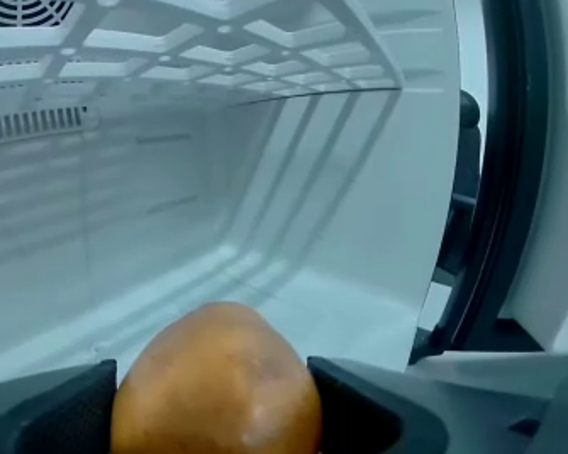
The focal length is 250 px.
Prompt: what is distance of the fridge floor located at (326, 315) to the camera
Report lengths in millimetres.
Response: The fridge floor located at (326, 315) has a depth from the camera of 201 mm.

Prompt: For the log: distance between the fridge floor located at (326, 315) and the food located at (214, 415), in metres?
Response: The fridge floor located at (326, 315) and the food located at (214, 415) sit about 0.150 m from each other.

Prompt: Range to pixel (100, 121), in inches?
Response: Pixel (100, 121) appears at a camera distance of 5.6 in.

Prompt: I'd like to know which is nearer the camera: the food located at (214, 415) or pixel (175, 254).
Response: Of the food located at (214, 415) and pixel (175, 254), the camera is closer to the food located at (214, 415).

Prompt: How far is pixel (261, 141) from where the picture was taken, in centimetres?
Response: In this image, the depth of pixel (261, 141) is roughly 22.7 cm.

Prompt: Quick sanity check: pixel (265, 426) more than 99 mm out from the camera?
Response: No.

